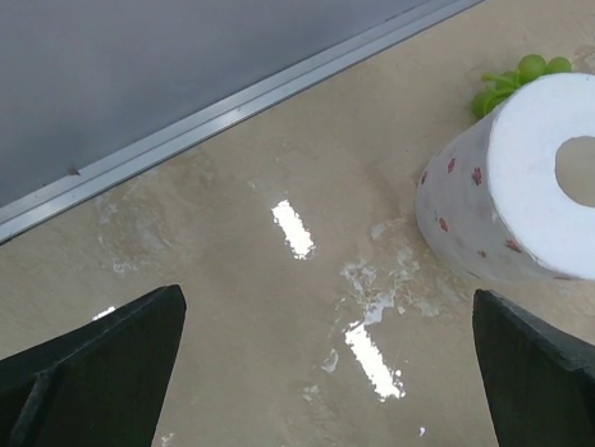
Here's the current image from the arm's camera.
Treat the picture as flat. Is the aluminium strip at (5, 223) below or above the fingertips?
Above
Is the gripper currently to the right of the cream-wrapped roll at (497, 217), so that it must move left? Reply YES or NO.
NO
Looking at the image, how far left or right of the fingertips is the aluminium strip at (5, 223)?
Left by 0.213 m
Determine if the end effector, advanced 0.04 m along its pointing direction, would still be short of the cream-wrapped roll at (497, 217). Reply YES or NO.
YES
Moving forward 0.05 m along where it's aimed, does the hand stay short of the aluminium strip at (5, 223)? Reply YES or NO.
YES
